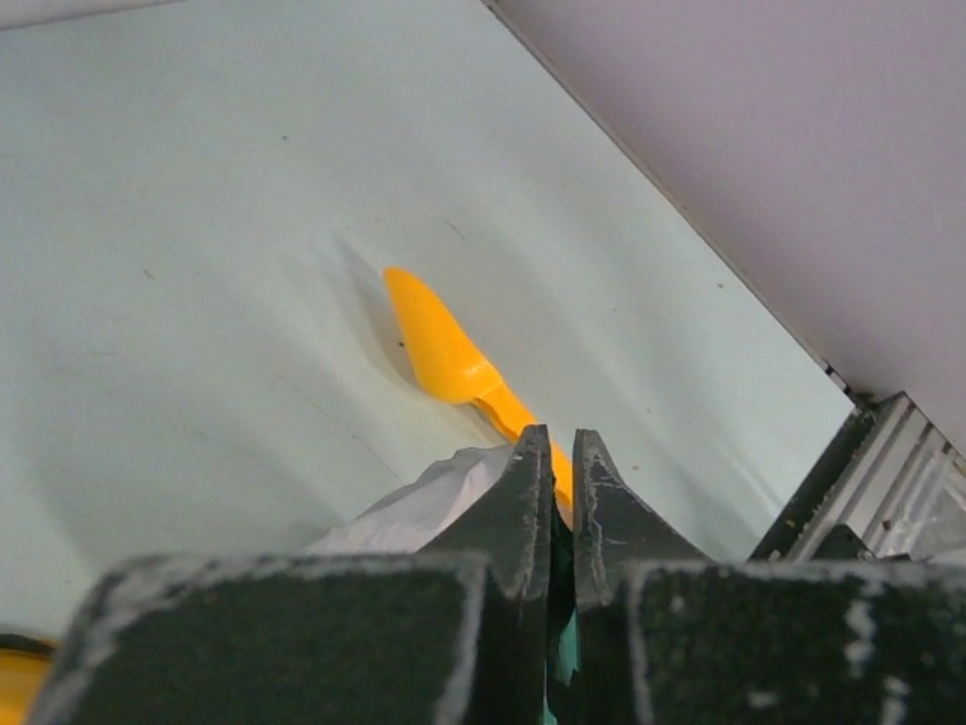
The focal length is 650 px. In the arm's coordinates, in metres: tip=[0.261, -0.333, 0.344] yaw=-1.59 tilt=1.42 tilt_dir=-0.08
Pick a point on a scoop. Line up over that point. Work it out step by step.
Scoop: pixel (456, 376)
Where the gripper would land: (367, 638)
Offset right in the image: about 0.030 m
Offset up in the image: about 0.174 m
Image right, in the arm's axes = (cos(yaw), sin(yaw)) = (cos(-1.59), sin(-1.59)) = (-0.019, -1.000)
Image up, in the arm's axes = (-sin(yaw), cos(yaw)) = (1.000, -0.019)
Move = offset right * image right + offset up * image up = 0.030 * (-0.019, -1.000) + 0.174 * (1.000, -0.019) = (0.173, -0.033) m
Target = tip + move = (0.261, -0.333) + (0.173, -0.033) = (0.434, -0.366) m
Distance to move = sqrt(0.173^2 + (-0.033)^2) = 0.176 m
Lined up before moving (within 0.02 m)? 0.176 >= 0.02, so no
